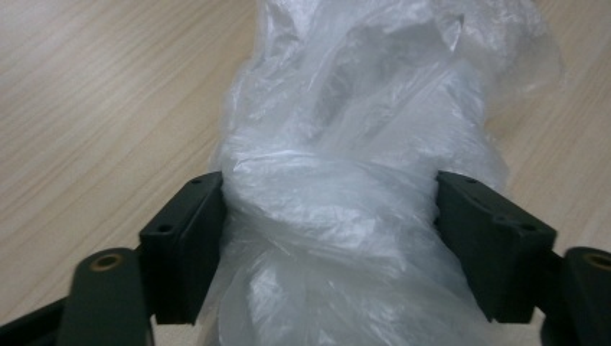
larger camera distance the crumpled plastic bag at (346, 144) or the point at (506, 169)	the point at (506, 169)
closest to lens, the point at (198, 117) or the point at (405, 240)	the point at (405, 240)
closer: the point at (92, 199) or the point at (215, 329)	the point at (215, 329)
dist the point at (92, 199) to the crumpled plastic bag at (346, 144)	119 mm
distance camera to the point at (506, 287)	67 mm
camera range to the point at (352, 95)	109 mm
